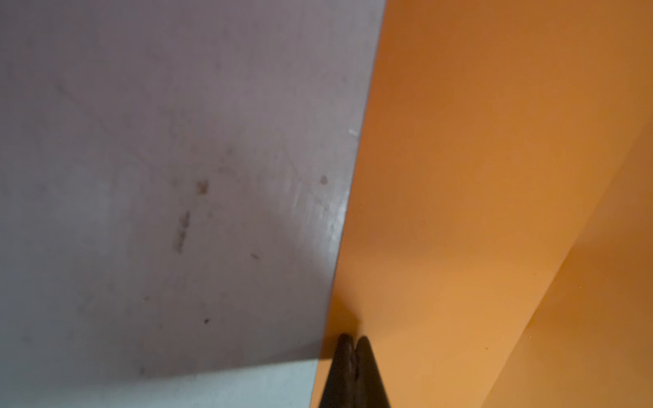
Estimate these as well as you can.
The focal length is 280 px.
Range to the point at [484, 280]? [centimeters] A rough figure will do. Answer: 10 centimeters.
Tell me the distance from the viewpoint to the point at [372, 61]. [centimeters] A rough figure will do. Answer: 6 centimeters.
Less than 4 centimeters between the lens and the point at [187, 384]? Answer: No.
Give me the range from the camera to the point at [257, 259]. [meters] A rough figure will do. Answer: 0.07 meters.
